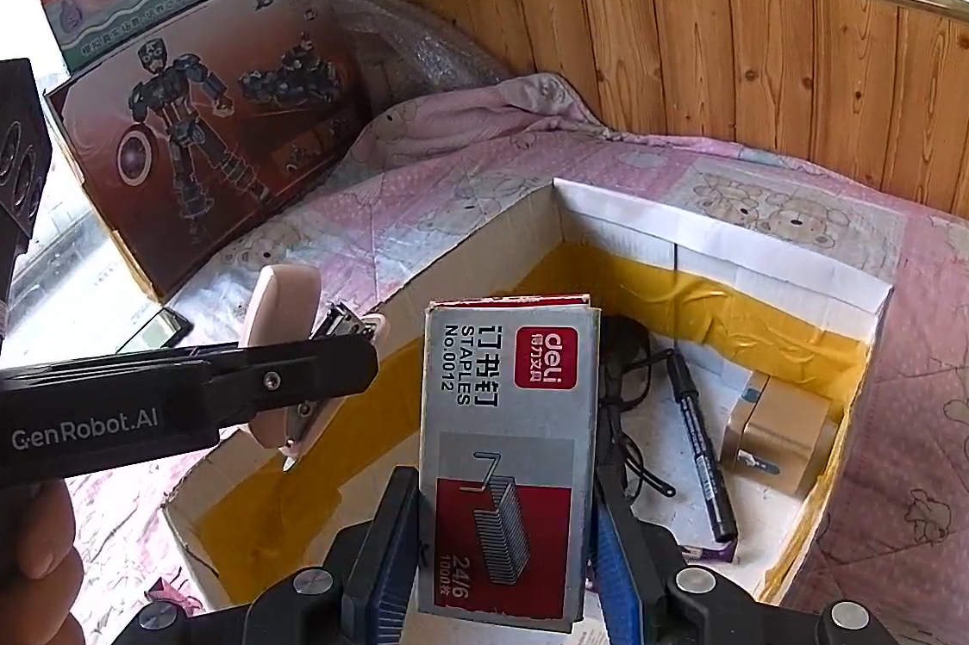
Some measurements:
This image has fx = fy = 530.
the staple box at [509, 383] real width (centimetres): 4
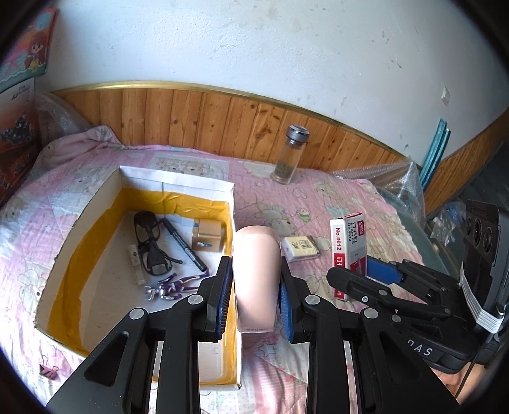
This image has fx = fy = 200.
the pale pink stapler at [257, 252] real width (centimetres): 2
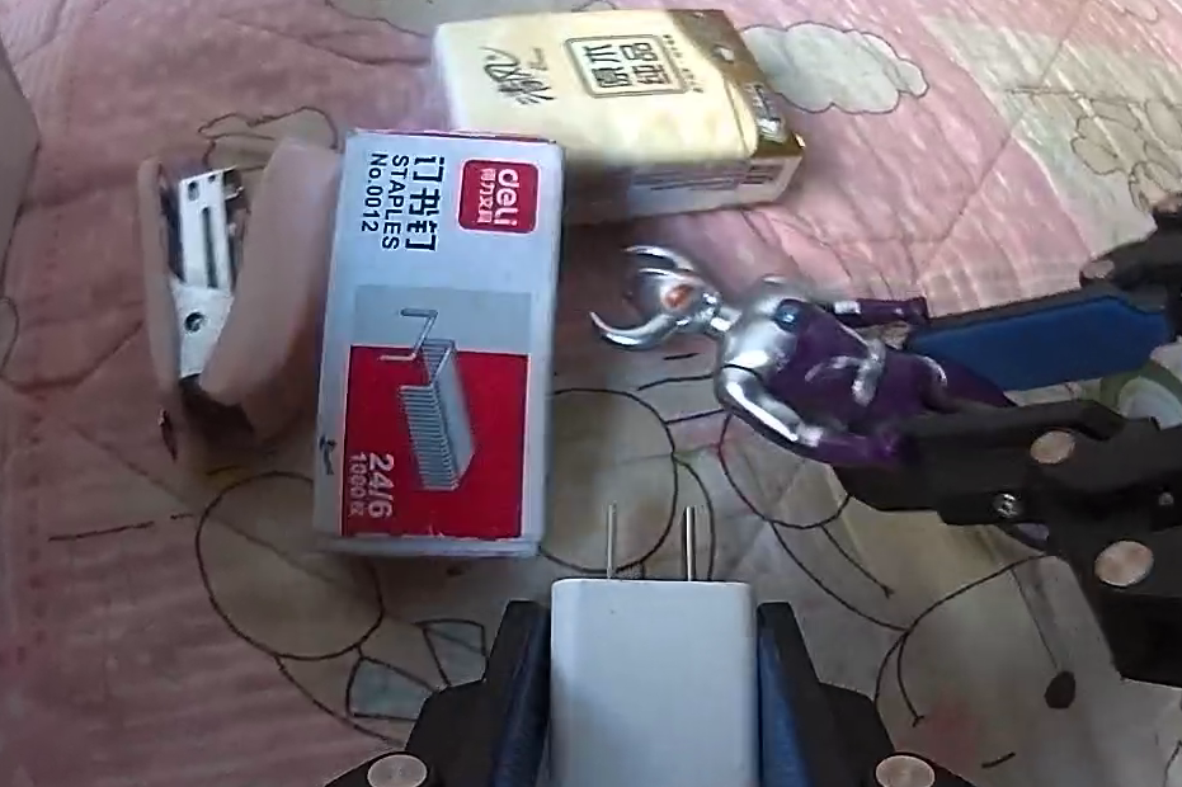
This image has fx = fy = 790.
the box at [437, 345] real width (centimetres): 4
